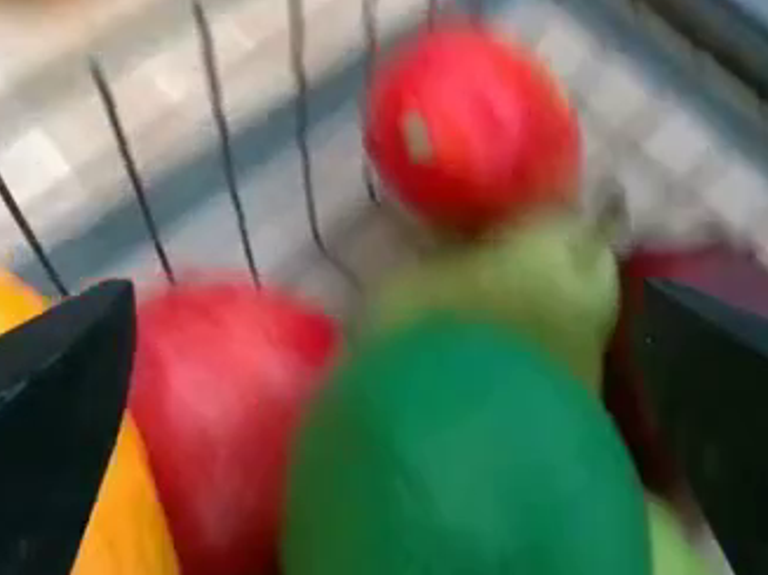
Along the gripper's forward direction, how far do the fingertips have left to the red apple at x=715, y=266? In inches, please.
about 3.6 inches
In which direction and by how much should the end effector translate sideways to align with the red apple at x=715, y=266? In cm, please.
10.2 centimeters right
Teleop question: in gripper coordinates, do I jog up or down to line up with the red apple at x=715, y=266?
down
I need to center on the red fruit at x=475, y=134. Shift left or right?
right
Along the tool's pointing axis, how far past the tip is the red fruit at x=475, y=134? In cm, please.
about 9.0 centimeters
